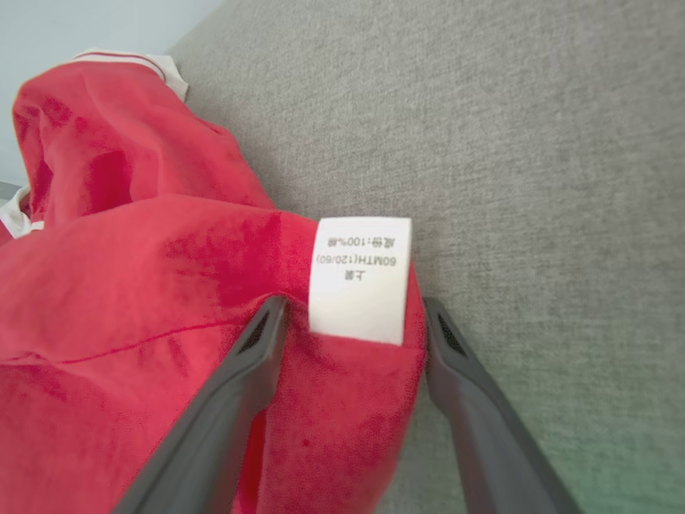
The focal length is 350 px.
> Report the depth value at point column 191, row 81. Use a full sentence.
The camera's distance to point column 191, row 81 comes out to 251 mm.
> Now determine: point column 486, row 388 or the white care label seen at column 360, row 278, which is farther from the camera? Use a full sentence.
For point column 486, row 388 versus the white care label seen at column 360, row 278, the deeper object is the white care label seen at column 360, row 278.
> What's the length of the vector from the white care label seen at column 360, row 278 to point column 191, row 81? Use a full sentence.
A straight line from the white care label seen at column 360, row 278 to point column 191, row 81 would be 228 mm long.
> How far away from the viewer does point column 449, row 465 sit? Use a full sentence.
Along the camera's viewing axis, point column 449, row 465 is 91 mm out.
> From where this photo was taken, how far away is point column 405, row 36? Use a full sentence.
In this image, the depth of point column 405, row 36 is roughly 131 mm.
> Report the depth value at point column 337, row 283. Use a full sentence.
From the viewpoint of this photo, point column 337, row 283 is 95 mm away.
